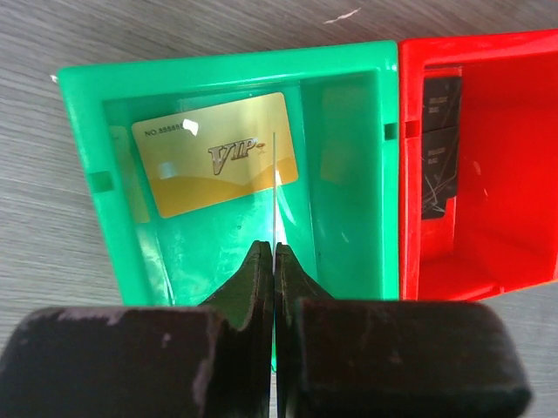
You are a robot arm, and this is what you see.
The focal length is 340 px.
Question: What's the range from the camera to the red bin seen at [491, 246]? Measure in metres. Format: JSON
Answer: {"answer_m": 0.241}

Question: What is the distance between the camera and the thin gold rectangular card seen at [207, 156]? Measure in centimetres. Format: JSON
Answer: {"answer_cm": 19.3}

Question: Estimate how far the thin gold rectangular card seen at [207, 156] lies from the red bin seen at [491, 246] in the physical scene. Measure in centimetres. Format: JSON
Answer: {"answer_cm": 20.5}

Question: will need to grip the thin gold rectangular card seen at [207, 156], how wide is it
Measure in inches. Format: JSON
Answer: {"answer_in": 2.1}

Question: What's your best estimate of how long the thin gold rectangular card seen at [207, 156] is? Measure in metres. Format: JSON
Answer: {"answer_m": 0.085}

